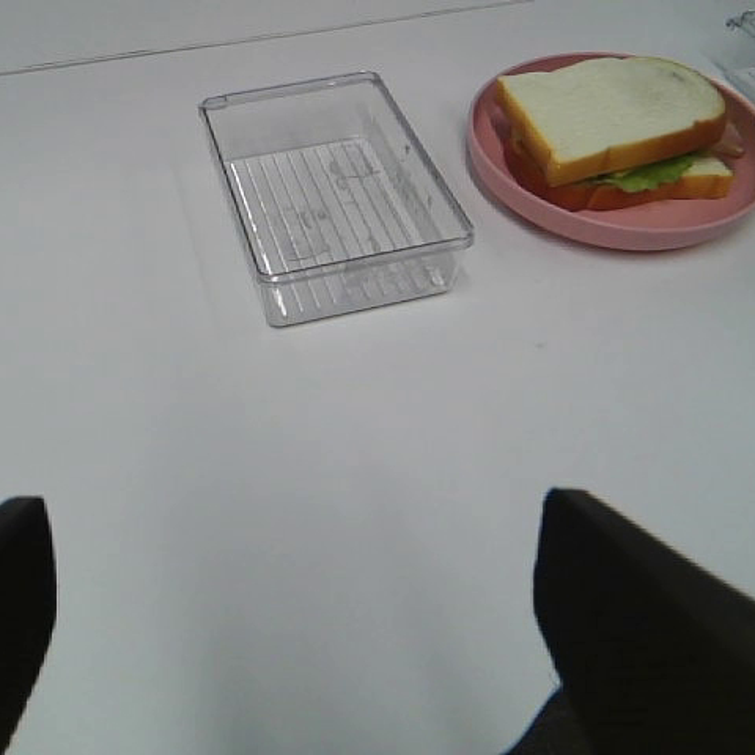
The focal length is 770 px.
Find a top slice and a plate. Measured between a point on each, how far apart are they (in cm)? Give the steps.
Top slice: at (595, 117), depth ≈ 52.2 cm
Plate: at (670, 224), depth ≈ 52.1 cm
Offset across the image ≈ 8.7 cm
Depth offset = 52.2 - 52.1 = 0.1 cm
Straight-line distance = √(offset across the image² + depth offset²) = √(8.7² + 0.1²) = 8.7 cm
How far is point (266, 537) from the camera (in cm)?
38.5
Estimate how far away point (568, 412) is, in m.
0.431
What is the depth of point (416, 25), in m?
0.711
